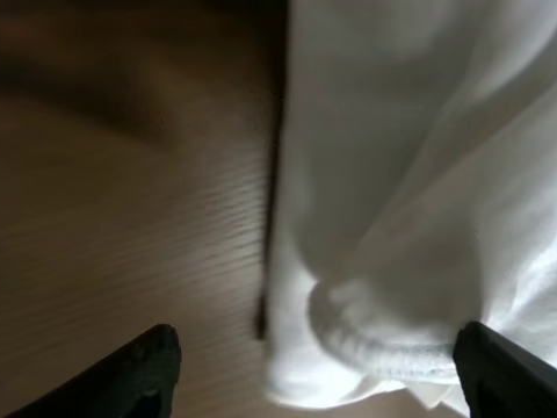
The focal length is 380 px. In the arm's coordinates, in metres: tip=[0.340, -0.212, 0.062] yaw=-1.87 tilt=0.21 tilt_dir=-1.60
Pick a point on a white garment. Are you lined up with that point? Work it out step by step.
White garment: at (483, 181)
Going straight down, the gripper lands at: (290, 249)
Gap right in the image ≈ 0.054 m
Gap up in the image ≈ 0.032 m
Image right, in the arm's axes = (cos(yaw), sin(yaw)) = (cos(-1.87), sin(-1.87)) = (-0.295, -0.956)
Image up, in the arm's axes = (-sin(yaw), cos(yaw)) = (0.956, -0.295)
Move = gap right × image right + gap up × image up = 0.054 × (-0.295, -0.956) + 0.032 × (0.956, -0.295) = (0.015, -0.061) m
New position = tip + move = (0.340, -0.212) + (0.015, -0.061) = (0.355, -0.273) m
Distance to move = √(0.015² + (-0.061)²) = 0.063 m
Lined up (within 0.02 m)? 0.063 ≥ 0.02, so no
